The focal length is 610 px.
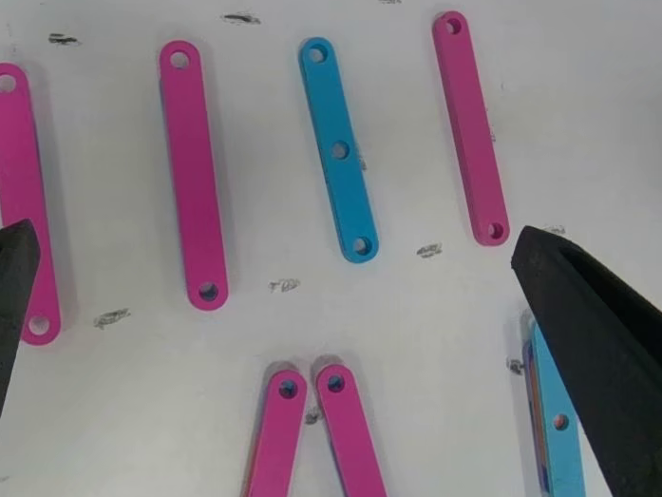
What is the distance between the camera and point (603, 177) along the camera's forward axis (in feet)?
1.263

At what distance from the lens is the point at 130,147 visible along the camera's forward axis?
0.963 ft

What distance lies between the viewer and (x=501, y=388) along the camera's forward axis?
0.358 metres

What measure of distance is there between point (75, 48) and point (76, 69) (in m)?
0.010

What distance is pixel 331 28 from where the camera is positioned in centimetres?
33.2

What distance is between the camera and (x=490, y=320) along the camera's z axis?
35.7 centimetres

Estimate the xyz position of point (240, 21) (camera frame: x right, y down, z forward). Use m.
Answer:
(-0.047, -0.117, 0.316)

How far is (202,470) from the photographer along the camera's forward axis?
29.9 centimetres

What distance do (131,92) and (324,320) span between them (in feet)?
0.499

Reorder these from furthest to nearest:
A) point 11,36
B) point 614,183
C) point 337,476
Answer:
1. point 614,183
2. point 337,476
3. point 11,36

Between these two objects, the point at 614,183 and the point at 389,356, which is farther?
the point at 614,183

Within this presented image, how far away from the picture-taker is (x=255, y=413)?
1.015ft

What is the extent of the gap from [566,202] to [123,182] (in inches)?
9.80

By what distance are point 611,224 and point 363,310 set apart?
161 mm

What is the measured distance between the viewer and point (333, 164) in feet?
1.056

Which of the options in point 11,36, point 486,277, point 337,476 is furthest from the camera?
point 486,277

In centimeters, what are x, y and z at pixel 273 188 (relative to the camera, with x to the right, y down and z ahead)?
(-3.1, -3.1, 31.7)

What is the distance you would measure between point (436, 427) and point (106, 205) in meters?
0.211

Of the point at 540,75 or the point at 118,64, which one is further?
the point at 540,75

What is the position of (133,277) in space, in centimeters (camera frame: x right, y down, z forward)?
(-9.7, 1.4, 29.1)

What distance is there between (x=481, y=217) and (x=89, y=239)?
0.208 meters

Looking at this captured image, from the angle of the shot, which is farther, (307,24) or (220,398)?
(307,24)

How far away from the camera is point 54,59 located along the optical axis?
0.928 ft
